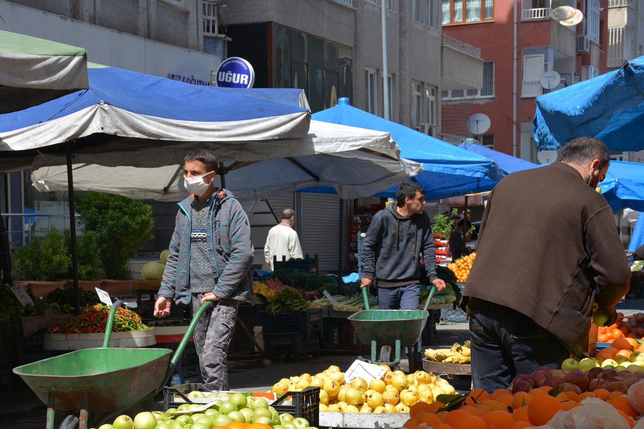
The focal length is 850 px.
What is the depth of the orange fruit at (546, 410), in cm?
328.7
